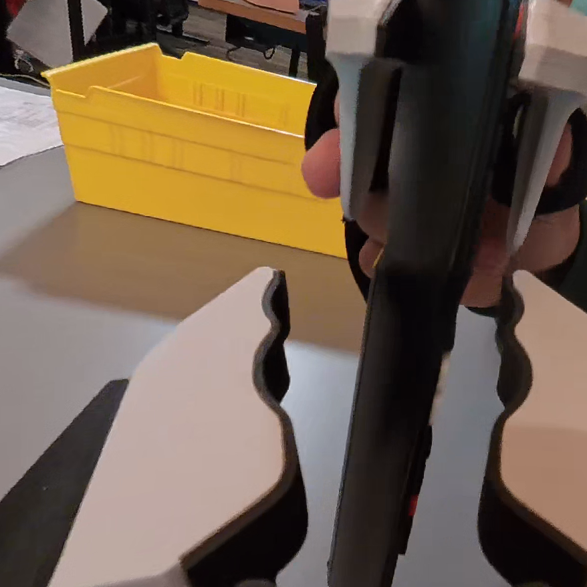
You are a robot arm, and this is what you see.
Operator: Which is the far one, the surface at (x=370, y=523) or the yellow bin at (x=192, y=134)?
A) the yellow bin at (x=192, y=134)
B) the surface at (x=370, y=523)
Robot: A) the yellow bin at (x=192, y=134)
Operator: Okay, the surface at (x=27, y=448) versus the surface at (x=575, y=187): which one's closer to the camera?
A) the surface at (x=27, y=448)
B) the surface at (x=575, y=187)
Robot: B) the surface at (x=575, y=187)
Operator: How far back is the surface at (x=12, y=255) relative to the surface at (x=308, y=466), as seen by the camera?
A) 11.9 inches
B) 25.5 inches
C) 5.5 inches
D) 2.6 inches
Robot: C) 5.5 inches
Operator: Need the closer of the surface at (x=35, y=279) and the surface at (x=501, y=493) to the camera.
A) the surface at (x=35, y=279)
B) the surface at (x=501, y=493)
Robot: B) the surface at (x=501, y=493)
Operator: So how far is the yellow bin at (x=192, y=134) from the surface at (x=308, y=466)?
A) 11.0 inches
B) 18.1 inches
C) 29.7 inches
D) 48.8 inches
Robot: A) 11.0 inches
